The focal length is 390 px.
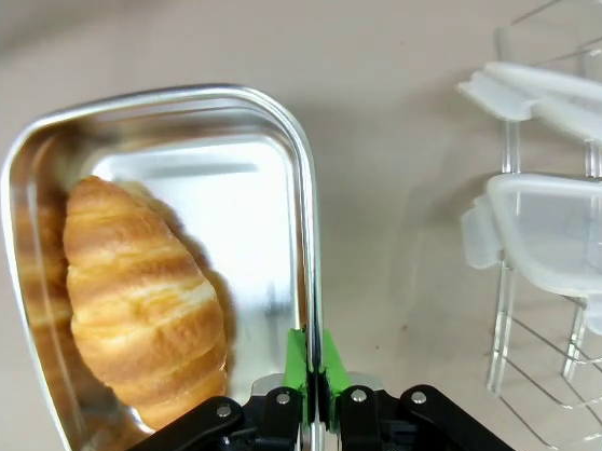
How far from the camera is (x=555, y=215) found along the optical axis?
0.891 ft

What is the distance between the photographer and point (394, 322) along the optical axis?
0.286 m

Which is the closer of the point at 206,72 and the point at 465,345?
the point at 206,72

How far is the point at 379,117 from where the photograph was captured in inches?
10.32

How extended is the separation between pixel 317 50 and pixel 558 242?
0.796 ft

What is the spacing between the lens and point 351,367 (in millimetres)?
293

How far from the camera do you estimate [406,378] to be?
29.4 centimetres

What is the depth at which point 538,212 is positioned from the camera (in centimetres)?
27.1

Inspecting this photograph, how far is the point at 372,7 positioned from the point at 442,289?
215 millimetres

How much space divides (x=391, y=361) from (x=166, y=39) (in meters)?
0.300

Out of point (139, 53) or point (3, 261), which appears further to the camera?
point (3, 261)

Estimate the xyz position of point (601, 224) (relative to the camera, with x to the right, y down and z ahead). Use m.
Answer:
(0.264, -0.002, 0.272)

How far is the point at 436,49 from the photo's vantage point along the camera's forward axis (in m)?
0.254

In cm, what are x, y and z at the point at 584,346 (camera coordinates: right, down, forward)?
(27.1, 11.3, 29.1)

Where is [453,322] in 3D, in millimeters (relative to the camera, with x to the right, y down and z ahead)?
(121, 75, 286)

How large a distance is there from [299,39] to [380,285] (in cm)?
18.6

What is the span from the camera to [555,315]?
0.937 ft

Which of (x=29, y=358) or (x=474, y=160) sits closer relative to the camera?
(x=474, y=160)

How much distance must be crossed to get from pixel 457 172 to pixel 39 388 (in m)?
0.425

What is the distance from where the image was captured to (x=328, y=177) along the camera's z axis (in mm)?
269

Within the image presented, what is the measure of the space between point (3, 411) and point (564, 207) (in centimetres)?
59.4
